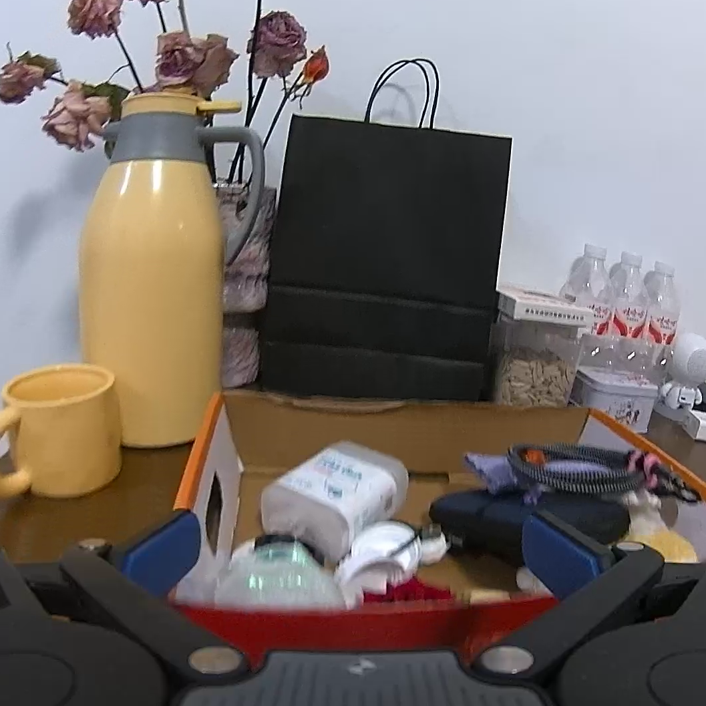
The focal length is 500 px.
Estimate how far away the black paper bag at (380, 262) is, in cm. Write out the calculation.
Physical span ~ 25.3 cm
Endpoints: (270, 254), (498, 271)
Span in the image = sqrt((498 - 270)**2 + (271 - 254)**2) = 229 px
Distance from the camera = focal length * physical span / span in the image = 500 * 25.3 / 229 = 55.2 cm
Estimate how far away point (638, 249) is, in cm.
62.9
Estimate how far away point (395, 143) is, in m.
0.494
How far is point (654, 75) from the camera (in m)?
0.537
